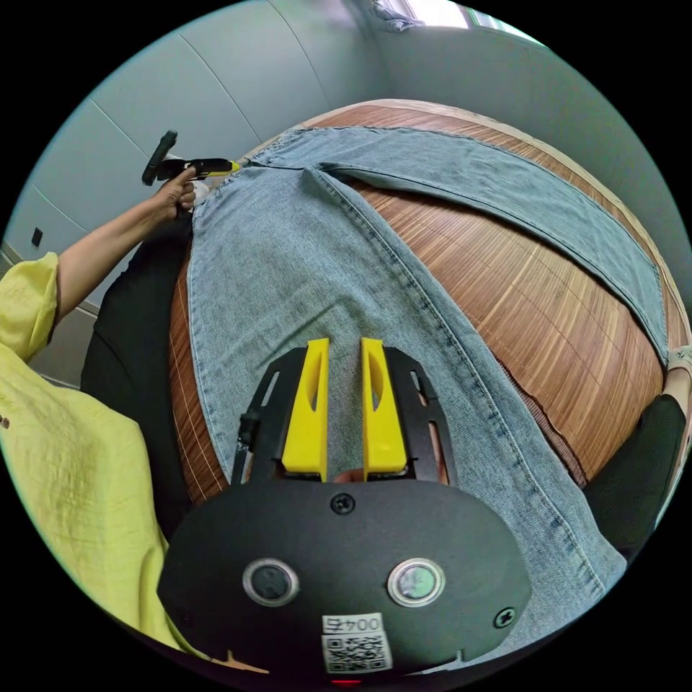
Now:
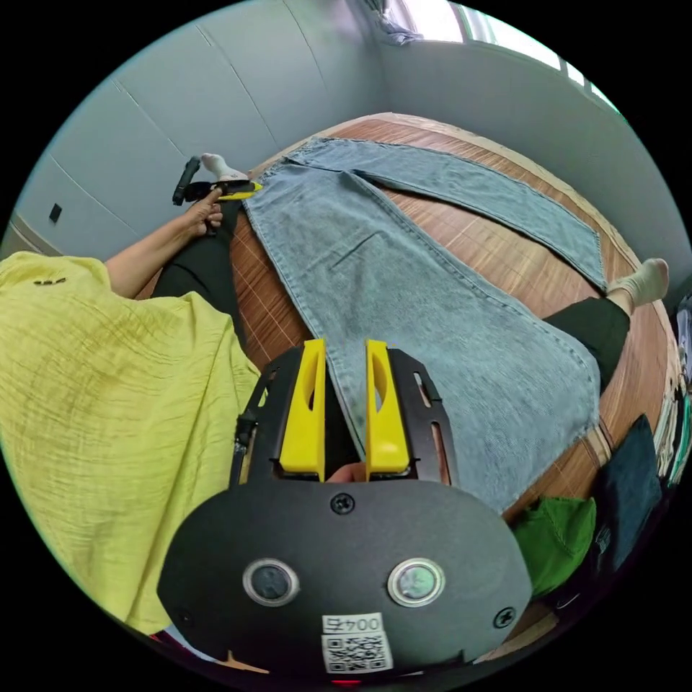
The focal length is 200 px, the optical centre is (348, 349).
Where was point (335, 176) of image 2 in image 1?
[294, 177]
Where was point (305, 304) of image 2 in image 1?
[220, 427]
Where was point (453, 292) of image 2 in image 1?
[484, 454]
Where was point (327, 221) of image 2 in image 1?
[263, 259]
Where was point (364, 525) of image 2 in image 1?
on the gripper
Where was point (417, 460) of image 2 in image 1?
on the gripper
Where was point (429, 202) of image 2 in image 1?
[448, 213]
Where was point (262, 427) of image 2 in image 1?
on the gripper
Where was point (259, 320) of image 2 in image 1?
[182, 422]
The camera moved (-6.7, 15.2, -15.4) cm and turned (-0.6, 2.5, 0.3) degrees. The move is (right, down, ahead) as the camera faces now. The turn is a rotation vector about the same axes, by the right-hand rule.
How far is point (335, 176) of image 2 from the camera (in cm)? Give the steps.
In image 1: (294, 177)
Lens distortion: too large to triangulate
Depth by eye ≈ 40.0 cm
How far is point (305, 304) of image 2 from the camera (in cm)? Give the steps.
In image 1: (220, 427)
Lens distortion: too large to triangulate
Depth by eye ≈ 32.0 cm
